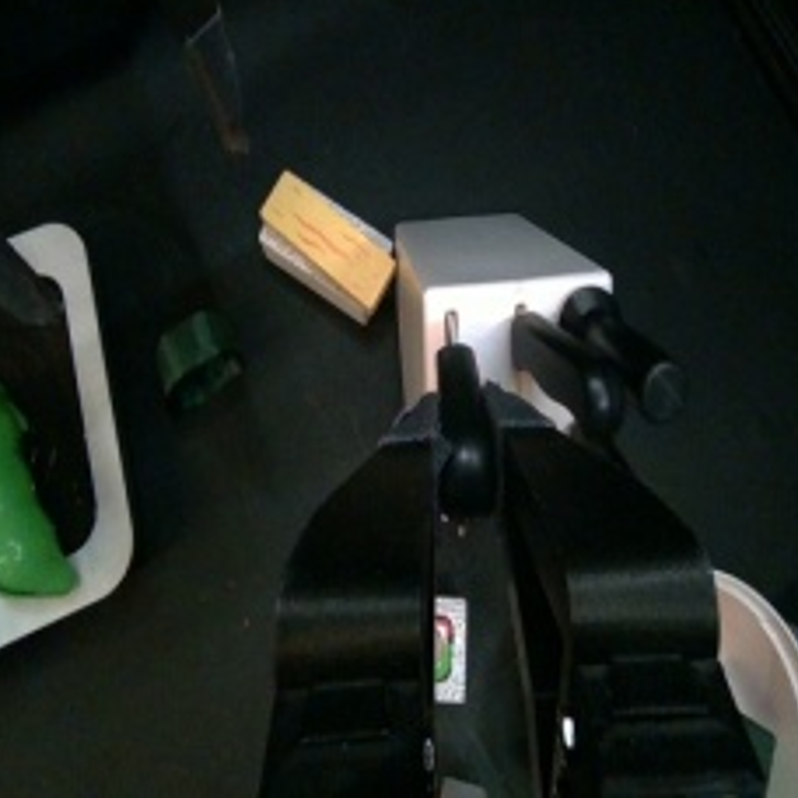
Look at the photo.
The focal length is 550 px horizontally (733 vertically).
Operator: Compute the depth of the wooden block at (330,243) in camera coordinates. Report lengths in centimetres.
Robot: 30.3
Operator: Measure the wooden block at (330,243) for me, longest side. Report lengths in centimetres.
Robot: 7.7
